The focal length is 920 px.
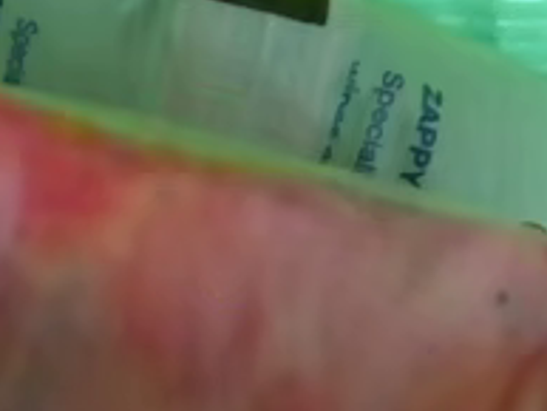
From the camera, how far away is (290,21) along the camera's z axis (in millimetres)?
79

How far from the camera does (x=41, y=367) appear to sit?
5.9 centimetres

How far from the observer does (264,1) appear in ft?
0.26

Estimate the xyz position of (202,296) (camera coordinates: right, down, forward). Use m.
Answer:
(-0.005, 0.006, 0.062)

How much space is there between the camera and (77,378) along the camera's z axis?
0.196 ft

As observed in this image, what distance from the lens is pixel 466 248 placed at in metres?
0.07

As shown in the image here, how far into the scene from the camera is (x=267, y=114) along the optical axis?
78mm

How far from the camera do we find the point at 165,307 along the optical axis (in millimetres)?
61

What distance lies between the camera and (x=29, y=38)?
0.07 m

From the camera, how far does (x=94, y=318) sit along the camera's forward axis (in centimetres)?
6.0
